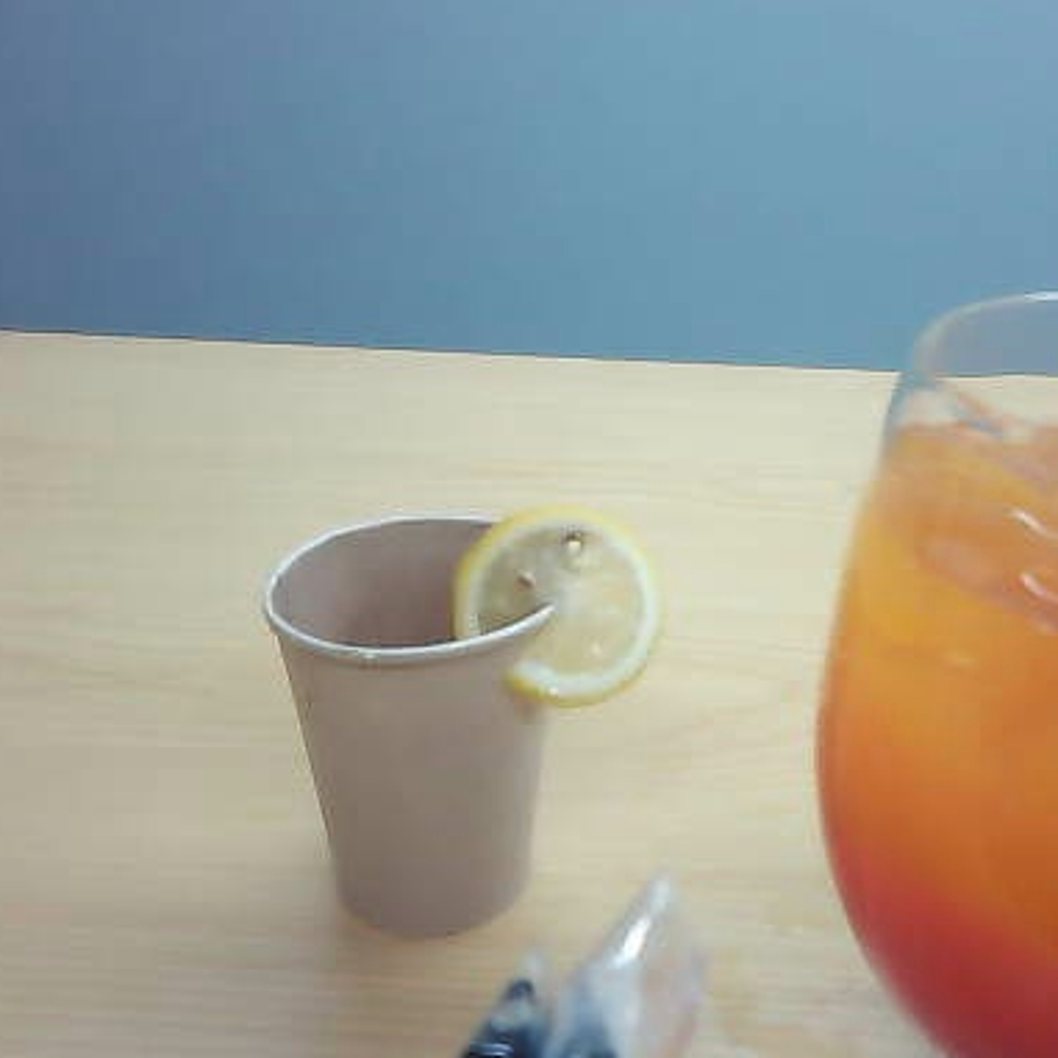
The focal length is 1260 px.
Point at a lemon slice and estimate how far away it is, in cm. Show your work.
Pixel: (565, 559)
Edges: (490, 529), (635, 674)
Apparent span = √((635 - 490)² + (674 - 529)²) = 205 px
Real span ≈ 5.2 cm
Depth = focal length × real span / apparent span = 1260 × 5.2 / 205 = 32.0 cm
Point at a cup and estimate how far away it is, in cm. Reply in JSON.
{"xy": [420, 740], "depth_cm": 29.8}
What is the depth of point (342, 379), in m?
0.73
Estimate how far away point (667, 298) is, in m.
0.76
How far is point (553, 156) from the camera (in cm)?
72.7
